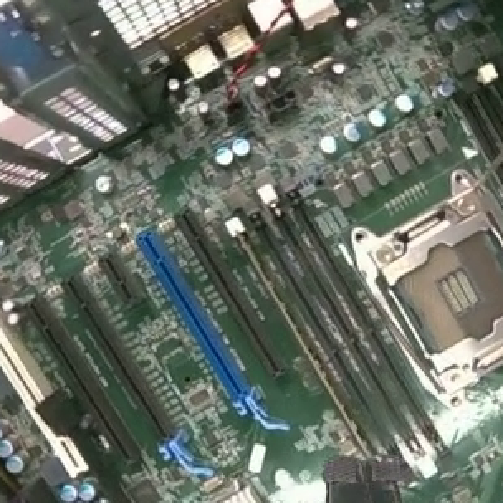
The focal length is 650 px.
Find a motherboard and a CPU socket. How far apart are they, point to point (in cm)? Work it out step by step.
Motherboard: pixel (364, 250), depth ≈ 31.5 cm
CPU socket: pixel (452, 278), depth ≈ 31.9 cm
Offset across the image ≈ 4.5 cm
Depth offset = 31.9 − 31.5 = 0.4 cm
Distance = √(offset across the image² + depth offset²) = √(4.5² + 0.4²) = 4.5 cm
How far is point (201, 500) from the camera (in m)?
0.32
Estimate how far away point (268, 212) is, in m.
0.31
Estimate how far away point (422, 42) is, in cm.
31.3
